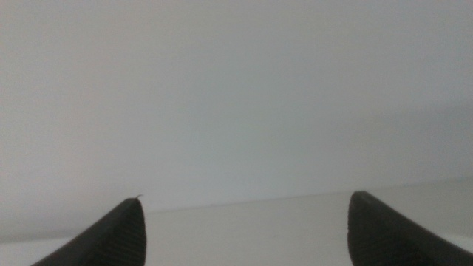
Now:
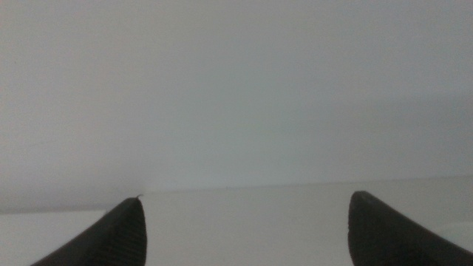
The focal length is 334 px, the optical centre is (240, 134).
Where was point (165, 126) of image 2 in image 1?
[148, 153]
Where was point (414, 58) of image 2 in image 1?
[381, 80]
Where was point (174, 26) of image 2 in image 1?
[153, 59]
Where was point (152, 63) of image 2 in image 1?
[132, 94]
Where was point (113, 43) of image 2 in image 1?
[93, 76]
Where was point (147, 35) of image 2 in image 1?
[126, 68]
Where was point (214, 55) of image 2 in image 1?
[193, 84]
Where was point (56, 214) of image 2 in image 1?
[45, 244]
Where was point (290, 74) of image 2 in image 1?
[266, 99]
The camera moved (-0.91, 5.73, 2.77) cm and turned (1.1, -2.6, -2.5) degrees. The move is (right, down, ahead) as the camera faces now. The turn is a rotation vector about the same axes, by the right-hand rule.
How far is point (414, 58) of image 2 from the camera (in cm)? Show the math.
In image 1: (381, 80)
Lens distortion: small
With the camera's turn undone = (381, 80) rotated by (-1.1, 2.6, 2.5) degrees = (401, 92)
Shift in y = 92 − 58 = 34 px
Pixels from centre = 92 − 134 = -42 px
Depth = (focal length × move down − pixels from centre × move ahead) / shift = (334 × 5.73 − (-42) × 2.77) / 34 = (1913.82 − (-116.34)) / 34 = 2030.16 / 34 = 59.7 cm
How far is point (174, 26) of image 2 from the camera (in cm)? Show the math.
In image 1: (153, 59)
Lens distortion: small
With the camera's turn undone = (153, 59) rotated by (-1.1, 2.6, 2.5) degrees = (172, 63)
Shift in y = 63 − 26 = 37 px
Pixels from centre = 63 − 134 = -71 px
Depth = (focal length × move down − pixels from centre × move ahead) / shift = (334 × 5.73 − (-71) × 2.77) / 37 = (1913.82 − (-196.67)) / 37 = 2110.49 / 37 = 57.0 cm
